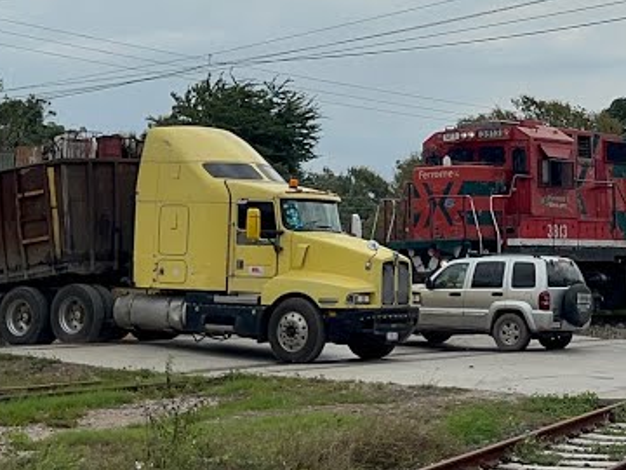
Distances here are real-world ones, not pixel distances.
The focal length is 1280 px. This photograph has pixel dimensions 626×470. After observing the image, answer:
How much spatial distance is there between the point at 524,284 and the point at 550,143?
5749 millimetres

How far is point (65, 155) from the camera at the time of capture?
24.0 meters

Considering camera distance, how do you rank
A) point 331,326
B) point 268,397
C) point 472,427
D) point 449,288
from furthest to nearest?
point 449,288, point 331,326, point 268,397, point 472,427

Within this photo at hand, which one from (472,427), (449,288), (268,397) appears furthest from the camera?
(449,288)

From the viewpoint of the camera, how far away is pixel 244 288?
2224 centimetres

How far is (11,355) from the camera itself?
21581 mm

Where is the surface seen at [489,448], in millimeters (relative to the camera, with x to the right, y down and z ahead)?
(1638, 1977, 11904)

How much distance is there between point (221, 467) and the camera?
10.6m

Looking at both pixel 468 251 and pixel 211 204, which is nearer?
pixel 211 204

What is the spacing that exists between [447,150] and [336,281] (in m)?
9.71

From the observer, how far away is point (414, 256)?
30.0m

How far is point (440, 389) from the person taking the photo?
17860mm

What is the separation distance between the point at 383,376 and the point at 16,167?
28.1 feet

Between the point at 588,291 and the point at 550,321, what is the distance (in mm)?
1189

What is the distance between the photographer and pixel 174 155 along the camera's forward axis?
23.0 m

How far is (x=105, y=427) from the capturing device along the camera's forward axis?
13.9 m

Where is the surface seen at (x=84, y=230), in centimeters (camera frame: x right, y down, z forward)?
(-426, -8, 2383)

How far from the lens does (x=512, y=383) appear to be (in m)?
19.0

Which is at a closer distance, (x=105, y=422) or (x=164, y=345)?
(x=105, y=422)

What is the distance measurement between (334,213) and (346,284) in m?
1.75

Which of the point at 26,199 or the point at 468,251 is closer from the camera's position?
the point at 26,199

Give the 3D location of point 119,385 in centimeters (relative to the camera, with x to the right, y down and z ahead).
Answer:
(-271, 210, 1787)

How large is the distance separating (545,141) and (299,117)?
12.6 m
